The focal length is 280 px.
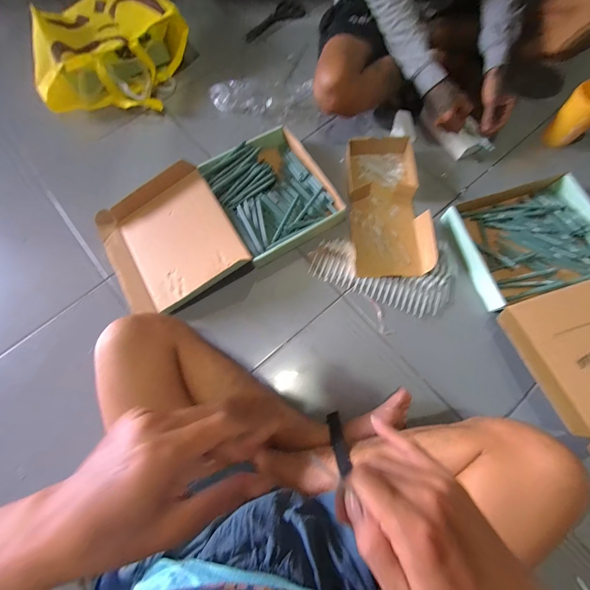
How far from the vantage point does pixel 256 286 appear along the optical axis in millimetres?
675

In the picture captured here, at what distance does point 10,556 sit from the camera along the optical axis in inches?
6.40

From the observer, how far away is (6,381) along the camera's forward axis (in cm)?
67.0

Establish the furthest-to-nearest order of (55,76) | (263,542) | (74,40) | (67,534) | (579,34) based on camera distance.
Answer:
(74,40), (55,76), (579,34), (263,542), (67,534)

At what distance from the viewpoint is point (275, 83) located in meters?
0.85

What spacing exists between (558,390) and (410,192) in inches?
19.84

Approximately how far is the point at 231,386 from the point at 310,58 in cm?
97.5

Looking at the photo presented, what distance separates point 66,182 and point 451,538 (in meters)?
1.00

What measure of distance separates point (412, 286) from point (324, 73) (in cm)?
51.1

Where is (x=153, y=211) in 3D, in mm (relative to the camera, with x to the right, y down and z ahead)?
(-350, -208, 706)

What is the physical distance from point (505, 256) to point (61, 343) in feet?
3.60

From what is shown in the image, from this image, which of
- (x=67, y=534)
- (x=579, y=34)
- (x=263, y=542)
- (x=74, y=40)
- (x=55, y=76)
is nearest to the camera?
(x=67, y=534)

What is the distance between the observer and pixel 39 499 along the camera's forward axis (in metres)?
0.18

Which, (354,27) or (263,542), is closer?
(263,542)

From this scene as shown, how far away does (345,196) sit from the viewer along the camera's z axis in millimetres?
711

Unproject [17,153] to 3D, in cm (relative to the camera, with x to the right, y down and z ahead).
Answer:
(-74.1, -38.0, 76.1)

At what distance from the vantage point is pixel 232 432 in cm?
19.5

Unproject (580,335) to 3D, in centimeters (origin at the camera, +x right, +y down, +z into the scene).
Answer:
(56.0, 7.8, 55.6)

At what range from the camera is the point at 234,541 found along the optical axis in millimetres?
374

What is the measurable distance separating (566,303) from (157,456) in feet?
2.56

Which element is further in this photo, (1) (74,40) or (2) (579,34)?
(1) (74,40)

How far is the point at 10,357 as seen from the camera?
654 mm

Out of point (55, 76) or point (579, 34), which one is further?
point (55, 76)
